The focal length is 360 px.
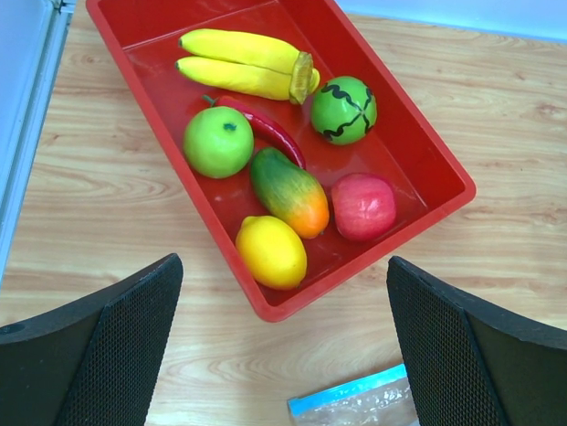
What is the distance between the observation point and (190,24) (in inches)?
20.26

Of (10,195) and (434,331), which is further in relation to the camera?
(10,195)

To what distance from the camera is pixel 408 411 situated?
15.31 inches

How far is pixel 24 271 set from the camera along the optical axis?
382 mm

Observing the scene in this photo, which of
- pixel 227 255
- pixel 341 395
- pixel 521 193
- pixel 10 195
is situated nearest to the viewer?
pixel 227 255

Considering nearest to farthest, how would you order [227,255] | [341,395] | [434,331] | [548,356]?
[548,356] < [434,331] < [227,255] < [341,395]

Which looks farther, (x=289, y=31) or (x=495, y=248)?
(x=289, y=31)

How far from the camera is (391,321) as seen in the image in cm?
42.0

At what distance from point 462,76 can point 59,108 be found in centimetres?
59.4

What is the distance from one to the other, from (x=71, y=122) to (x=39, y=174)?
0.250ft

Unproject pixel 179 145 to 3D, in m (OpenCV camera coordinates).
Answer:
(-0.132, -0.085, 0.454)

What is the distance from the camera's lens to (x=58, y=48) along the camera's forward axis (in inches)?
19.40

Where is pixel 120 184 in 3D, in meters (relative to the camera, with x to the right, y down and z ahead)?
(-0.197, -0.035, 0.430)

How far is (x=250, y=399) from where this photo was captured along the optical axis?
14.62 inches

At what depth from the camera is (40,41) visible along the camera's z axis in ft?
1.602

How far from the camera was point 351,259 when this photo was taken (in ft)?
1.219

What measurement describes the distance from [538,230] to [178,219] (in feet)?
1.603

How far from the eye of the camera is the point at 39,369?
64mm

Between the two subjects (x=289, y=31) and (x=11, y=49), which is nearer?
(x=11, y=49)

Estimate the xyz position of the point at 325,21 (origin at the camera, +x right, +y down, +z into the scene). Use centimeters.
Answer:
(5.8, -26.4, 49.0)

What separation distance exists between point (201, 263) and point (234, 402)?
0.152 metres

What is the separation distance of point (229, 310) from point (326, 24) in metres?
0.399

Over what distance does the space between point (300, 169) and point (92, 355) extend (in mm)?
343
